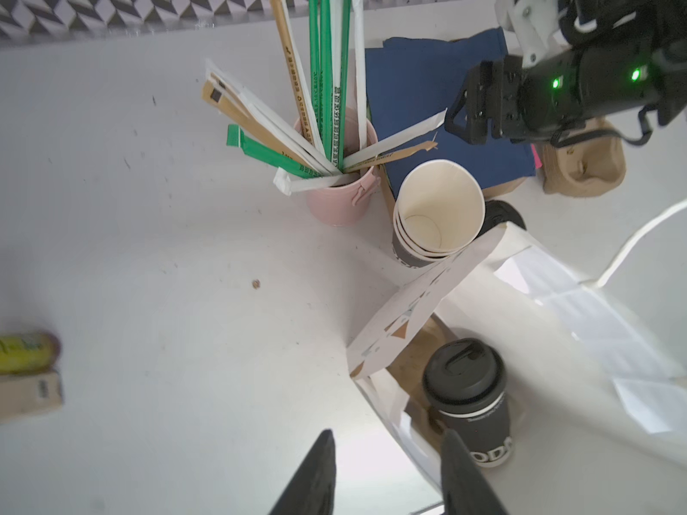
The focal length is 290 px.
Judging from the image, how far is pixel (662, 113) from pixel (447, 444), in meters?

Estimated: 0.257 m.

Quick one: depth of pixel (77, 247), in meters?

Depth: 0.419 m.

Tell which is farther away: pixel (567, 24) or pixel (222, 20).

Pixel (222, 20) is farther.

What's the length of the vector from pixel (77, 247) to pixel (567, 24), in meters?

They're about 0.577 m apart.

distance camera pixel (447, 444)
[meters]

It's roughly 0.074 m from the lens.

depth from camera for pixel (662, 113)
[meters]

Maybe 0.180 m.

